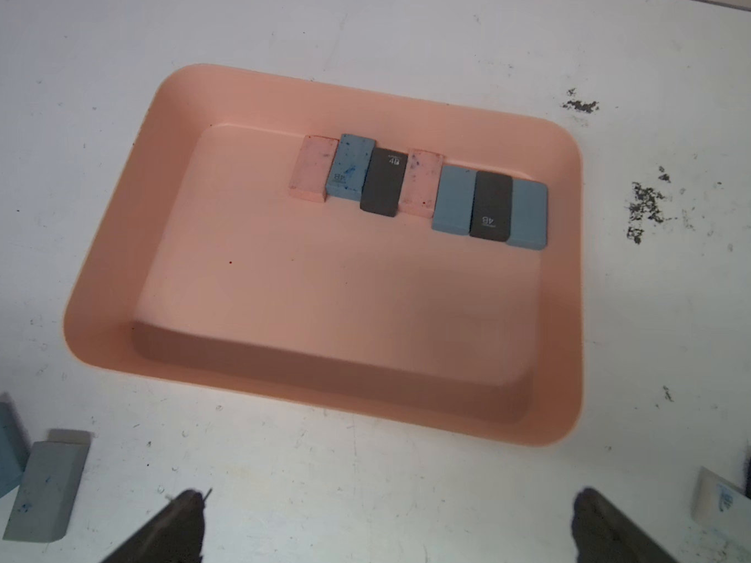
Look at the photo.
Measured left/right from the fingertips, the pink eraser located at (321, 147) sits 51 millimetres left.
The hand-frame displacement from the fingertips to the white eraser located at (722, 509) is 183 millimetres right, 102 millimetres down and 74 millimetres forward.
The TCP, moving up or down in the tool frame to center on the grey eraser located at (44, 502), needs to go 88 millimetres down.
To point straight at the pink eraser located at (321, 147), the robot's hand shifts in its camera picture up.
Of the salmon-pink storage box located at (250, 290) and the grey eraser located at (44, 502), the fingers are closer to the salmon-pink storage box.
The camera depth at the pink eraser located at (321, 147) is 263 millimetres.
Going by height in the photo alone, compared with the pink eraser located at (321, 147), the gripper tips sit lower.
